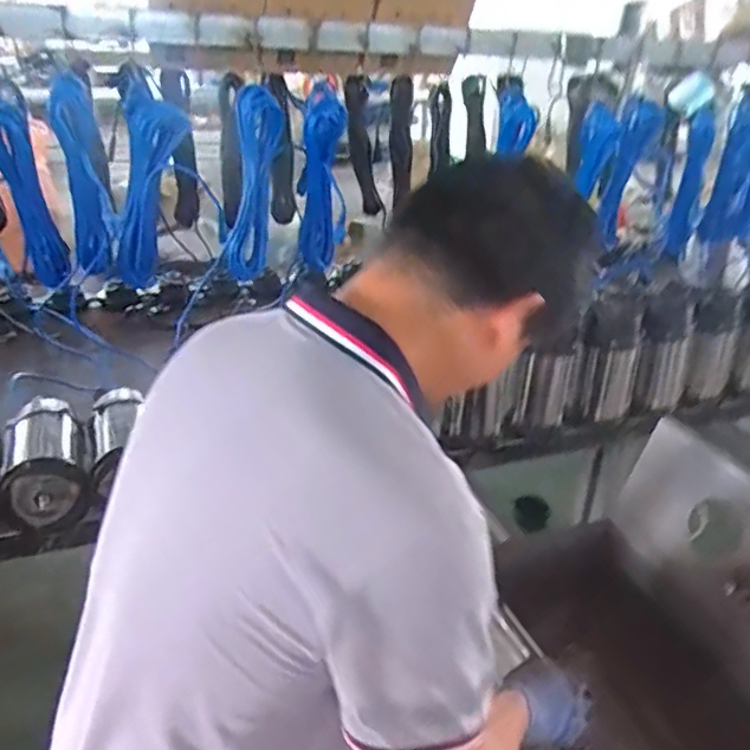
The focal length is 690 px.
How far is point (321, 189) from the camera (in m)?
1.39
